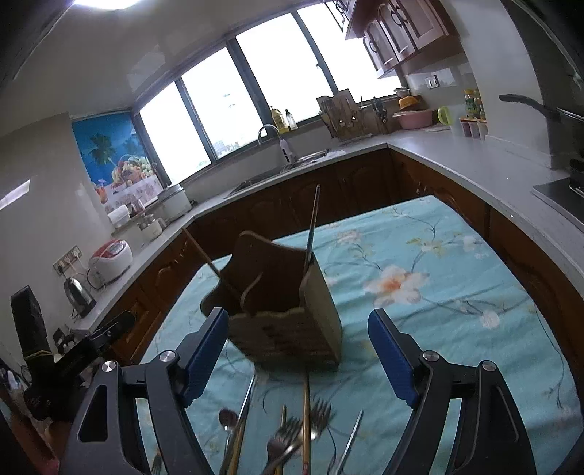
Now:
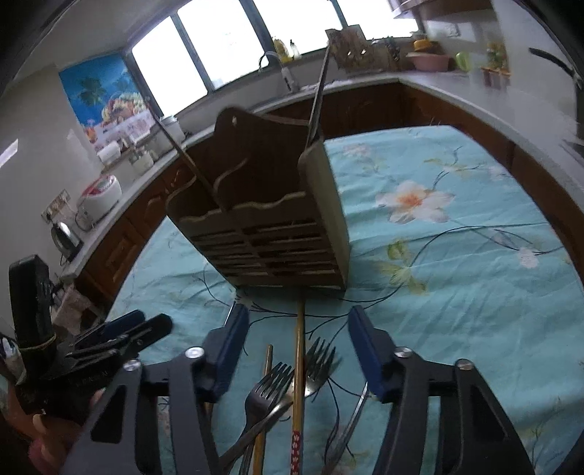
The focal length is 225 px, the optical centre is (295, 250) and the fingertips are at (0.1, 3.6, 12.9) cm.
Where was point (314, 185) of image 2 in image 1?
[310, 303]
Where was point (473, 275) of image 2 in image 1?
[438, 344]
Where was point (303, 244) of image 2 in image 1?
[305, 337]
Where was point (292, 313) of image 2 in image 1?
[300, 382]
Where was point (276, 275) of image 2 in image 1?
[286, 355]
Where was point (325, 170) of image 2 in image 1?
[319, 287]
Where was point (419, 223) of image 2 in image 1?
[397, 306]
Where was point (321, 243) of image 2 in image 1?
[318, 336]
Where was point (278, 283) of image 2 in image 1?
[288, 359]
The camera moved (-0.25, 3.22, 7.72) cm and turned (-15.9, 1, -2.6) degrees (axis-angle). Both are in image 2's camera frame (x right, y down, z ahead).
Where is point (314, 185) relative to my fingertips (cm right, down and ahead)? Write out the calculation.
Match in image 1: (310, 303)
Lens distortion: too large to triangulate
Depth by eye ≈ 13.5 cm
Right of the camera = (x − centre x) × depth / focal length = (314 − 295) × 13.5 / 225 = 1.1 cm
Down from the camera = (y − centre y) × depth / focal length = (185 − 250) × 13.5 / 225 = -3.9 cm
Offset = (right, down, depth) − fingertips = (1.1, -3.9, 13.5) − (0.1, 3.6, 12.9) = (1.0, -7.5, 0.6) cm
Between the fingers? no
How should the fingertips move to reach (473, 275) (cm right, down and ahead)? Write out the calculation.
Match in image 1: (438, 344)
Lens distortion: too large to triangulate
Depth by eye ≈ 15.6 cm
Right of the camera ≈ 16.2 cm
Down from the camera ≈ 2.3 cm
Offset = (right, down, depth) − fingertips = (16.2, 2.3, 15.6) − (0.1, 3.6, 12.9) = (16.1, -1.3, 2.7) cm
Between the fingers? no
